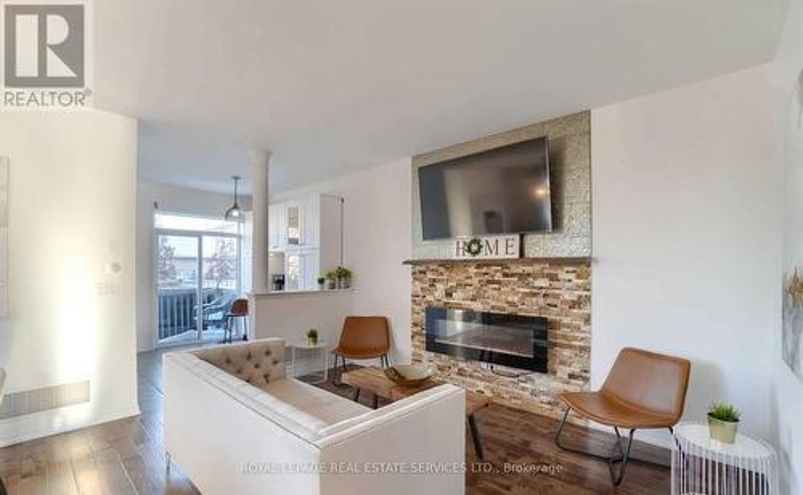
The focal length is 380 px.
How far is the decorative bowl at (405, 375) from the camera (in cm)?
281.8
